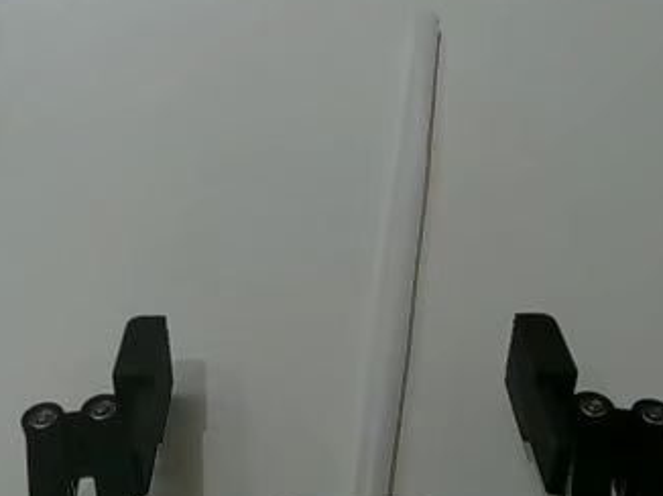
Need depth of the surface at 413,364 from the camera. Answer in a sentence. The surface at 413,364 sits about 7.7 in away.
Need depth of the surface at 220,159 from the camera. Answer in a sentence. The surface at 220,159 sits about 9.1 in away.
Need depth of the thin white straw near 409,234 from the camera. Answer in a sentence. The thin white straw near 409,234 sits about 8.7 in away.
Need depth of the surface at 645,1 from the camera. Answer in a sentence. The surface at 645,1 sits about 11.5 in away.
